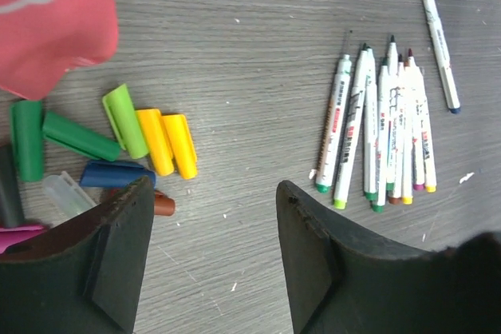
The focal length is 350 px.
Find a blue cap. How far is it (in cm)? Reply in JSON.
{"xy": [108, 174], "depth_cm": 18.9}
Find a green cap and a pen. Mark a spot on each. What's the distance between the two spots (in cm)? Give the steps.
Green cap: at (116, 101), depth ≈ 18.5 cm
Pen: at (441, 50), depth ≈ 31.6 cm
Difference across the image ≈ 26.8 cm
Depth difference = 31.6 - 18.5 = 13.1 cm
Straight-line distance = √(difference across the image² + depth difference²) = √(26.8² + 13.1²) = 29.8 cm
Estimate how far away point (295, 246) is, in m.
0.108
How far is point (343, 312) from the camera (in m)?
0.068
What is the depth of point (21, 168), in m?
0.170
